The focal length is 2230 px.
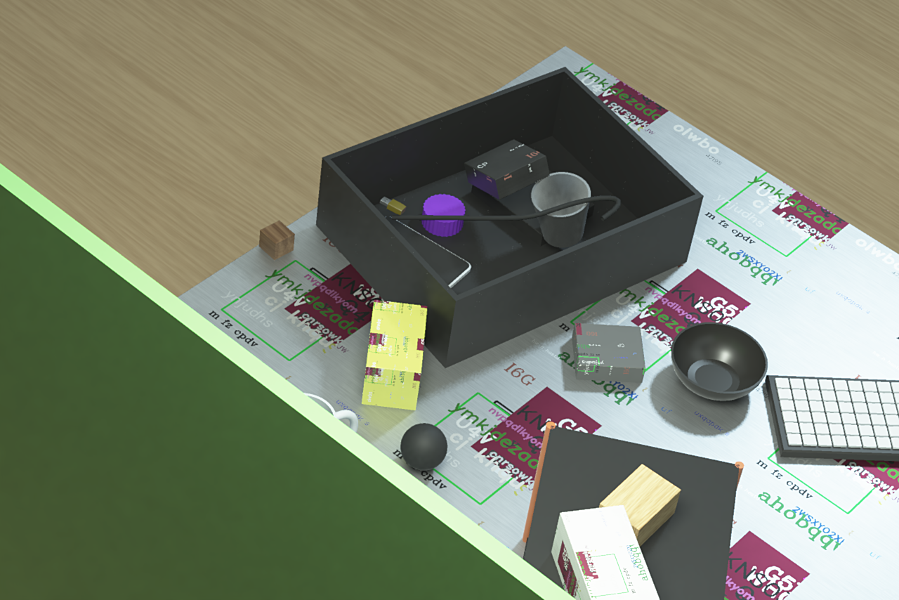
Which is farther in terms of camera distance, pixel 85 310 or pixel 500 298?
pixel 500 298

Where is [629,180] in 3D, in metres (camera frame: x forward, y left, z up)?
(3.029, -0.245, 0.162)

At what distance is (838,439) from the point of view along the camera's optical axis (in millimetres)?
2773

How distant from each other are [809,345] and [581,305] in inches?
11.91

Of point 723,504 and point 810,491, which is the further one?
point 810,491

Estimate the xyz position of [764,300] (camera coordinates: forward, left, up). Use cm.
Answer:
(296.2, -41.8, 0.0)

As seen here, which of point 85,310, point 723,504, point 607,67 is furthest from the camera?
point 607,67

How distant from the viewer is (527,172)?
114.50 inches

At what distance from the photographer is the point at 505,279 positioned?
2.761 metres

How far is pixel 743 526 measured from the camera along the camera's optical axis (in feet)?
8.785

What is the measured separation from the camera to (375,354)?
8.914ft

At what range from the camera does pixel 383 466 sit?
2.033 metres

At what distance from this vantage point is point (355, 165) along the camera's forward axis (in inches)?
115.13

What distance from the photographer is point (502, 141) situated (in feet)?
10.127

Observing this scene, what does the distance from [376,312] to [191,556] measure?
0.520 metres

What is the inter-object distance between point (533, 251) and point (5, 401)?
2.638ft

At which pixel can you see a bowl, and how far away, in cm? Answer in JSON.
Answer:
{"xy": [718, 360], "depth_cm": 286.6}

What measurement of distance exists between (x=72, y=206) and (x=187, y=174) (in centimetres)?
24.0

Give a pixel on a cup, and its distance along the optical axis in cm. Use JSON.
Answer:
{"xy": [566, 219], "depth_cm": 289.2}
